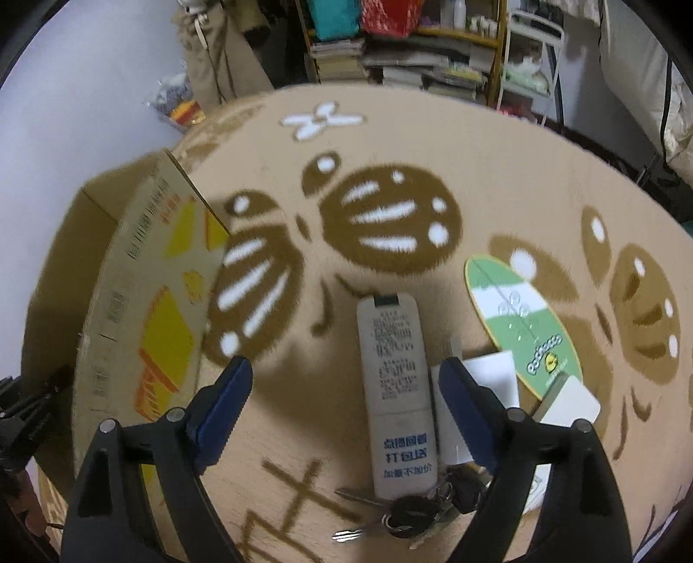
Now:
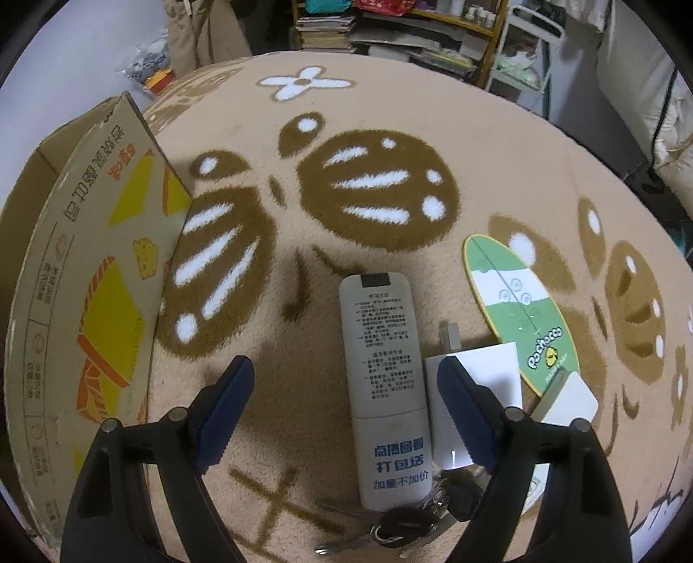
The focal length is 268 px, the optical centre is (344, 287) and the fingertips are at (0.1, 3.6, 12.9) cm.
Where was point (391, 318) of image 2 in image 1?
[399, 332]
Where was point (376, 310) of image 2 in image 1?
[386, 325]
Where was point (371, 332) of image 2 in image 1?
[382, 344]
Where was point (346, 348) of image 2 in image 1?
[362, 358]
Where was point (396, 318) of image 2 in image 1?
[403, 332]
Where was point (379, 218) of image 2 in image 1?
[390, 247]
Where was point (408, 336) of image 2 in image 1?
[413, 347]
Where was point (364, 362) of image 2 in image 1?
[376, 369]
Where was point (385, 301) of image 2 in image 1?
[394, 318]
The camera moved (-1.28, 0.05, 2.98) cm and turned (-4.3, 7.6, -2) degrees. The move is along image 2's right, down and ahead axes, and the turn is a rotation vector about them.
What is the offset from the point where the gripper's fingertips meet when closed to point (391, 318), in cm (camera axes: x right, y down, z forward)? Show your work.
Same point in image 1: (399, 332)
Lens distortion: small
Corrected for the turn = (399, 332) rotated by (4.3, -7.6, 2) degrees = (361, 312)
Disparity in x = 361 - 391 = -30 px
Pixels from centre = 361 - 344 = 17 px
Depth = (focal length * move right - pixels from centre * move ahead) / disparity = (268 * (-1.28) - 17 * 2.98) / (-30) = (-343.04 - 50.66) / (-30) = -393.7 / (-30) = 13.1 cm
Right of the camera = (x - centre x) * depth / focal length = (391 - 344) * 13.1 / 268 = 2.3 cm
Down from the camera = (y - centre y) * depth / focal length = (318 - 287) * 13.1 / 268 = 1.5 cm
From the fingertips = (right, down, depth) - fingertips = (2.3, 1.5, 13.1) - (0.1, 3.6, 12.9) = (2.2, -2.1, 0.2) cm
Between the fingers? no
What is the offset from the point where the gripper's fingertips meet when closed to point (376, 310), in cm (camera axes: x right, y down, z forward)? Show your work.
Same point in image 1: (386, 325)
Lens distortion: small
Corrected for the turn = (386, 325) rotated by (4.3, -7.6, 2) degrees = (349, 305)
Disparity in x = 349 - 376 = -27 px
Pixels from centre = 349 - 344 = 5 px
Depth = (focal length * move right - pixels from centre * move ahead) / disparity = (268 * (-1.28) - 5 * 2.98) / (-27) = (-343.04 - 14.9) / (-27) = -357.94 / (-27) = 13.3 cm
Right of the camera = (x - centre x) * depth / focal length = (376 - 344) * 13.3 / 268 = 1.6 cm
Down from the camera = (y - centre y) * depth / focal length = (310 - 287) * 13.3 / 268 = 1.1 cm
From the fingertips = (right, down, depth) - fingertips = (1.6, 1.1, 13.3) - (0.1, 3.6, 12.9) = (1.5, -2.5, 0.4) cm
Between the fingers? no
